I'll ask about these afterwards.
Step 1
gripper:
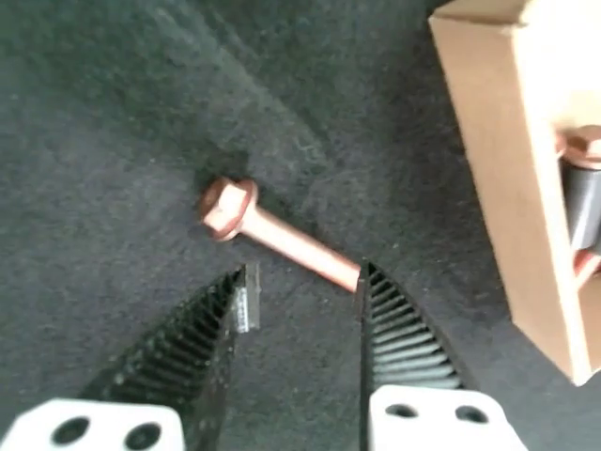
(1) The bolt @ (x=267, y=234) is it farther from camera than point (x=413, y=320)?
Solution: yes
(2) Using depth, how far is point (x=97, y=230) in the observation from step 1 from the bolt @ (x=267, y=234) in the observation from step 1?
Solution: about 5.3 cm
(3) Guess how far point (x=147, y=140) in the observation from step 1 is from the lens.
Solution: about 12.5 cm
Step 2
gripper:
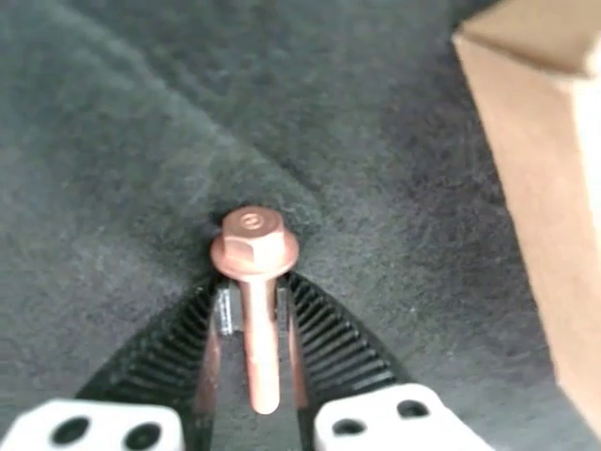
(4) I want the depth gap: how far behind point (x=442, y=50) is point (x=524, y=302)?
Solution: about 4.8 cm
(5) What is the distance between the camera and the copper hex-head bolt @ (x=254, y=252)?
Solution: about 10.8 cm
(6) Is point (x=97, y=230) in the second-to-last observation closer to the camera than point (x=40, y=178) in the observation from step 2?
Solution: no
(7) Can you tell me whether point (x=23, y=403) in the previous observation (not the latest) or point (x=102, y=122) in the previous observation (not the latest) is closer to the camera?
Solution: point (x=102, y=122) in the previous observation (not the latest)
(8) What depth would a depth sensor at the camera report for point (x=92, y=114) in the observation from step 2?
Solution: about 10.2 cm
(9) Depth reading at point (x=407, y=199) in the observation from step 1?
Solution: about 14.8 cm
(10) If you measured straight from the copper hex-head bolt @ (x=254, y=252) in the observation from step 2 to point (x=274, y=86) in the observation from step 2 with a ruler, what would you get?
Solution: about 4.1 cm
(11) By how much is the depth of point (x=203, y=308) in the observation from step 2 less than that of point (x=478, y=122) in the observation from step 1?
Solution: 2.5 cm
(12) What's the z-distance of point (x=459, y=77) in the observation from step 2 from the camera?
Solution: about 10.7 cm
